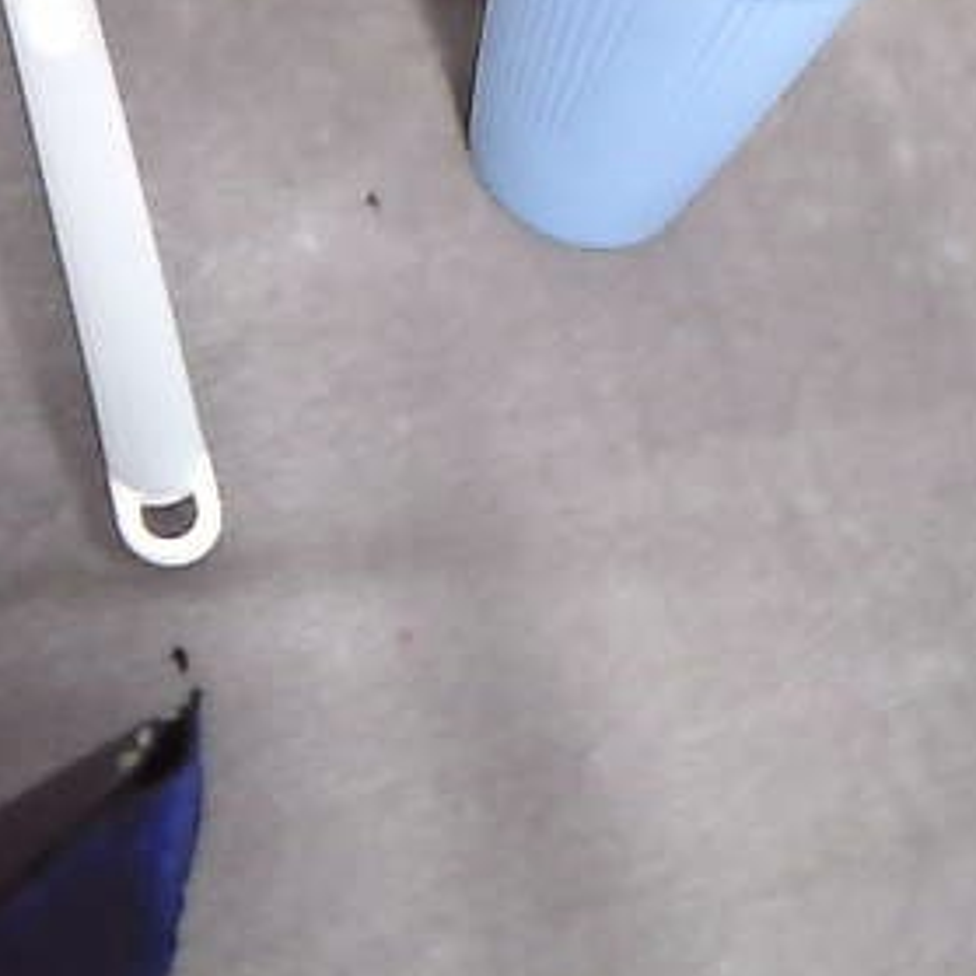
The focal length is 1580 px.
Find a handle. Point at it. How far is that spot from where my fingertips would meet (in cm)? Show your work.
Where the fingertips would meet: pixel (633, 753), depth ~ 13.3 cm
Handle: pixel (99, 211), depth ~ 32.1 cm
Ahead = object depth - fingertip depth = 32.1 - 13.3 = 18.8 cm
Right of the fingertips ~ -10.8 cm
Down from the fingertips ~ -7.2 cm
Distance = sqrt(ahead**2 + right**2 + down**2) = sqrt(18.8**2 + (-10.8)**2 + (-7.2)**2) = 22.8 cm
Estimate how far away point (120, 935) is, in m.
0.113
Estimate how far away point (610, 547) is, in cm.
34.2
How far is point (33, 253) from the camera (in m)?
0.332
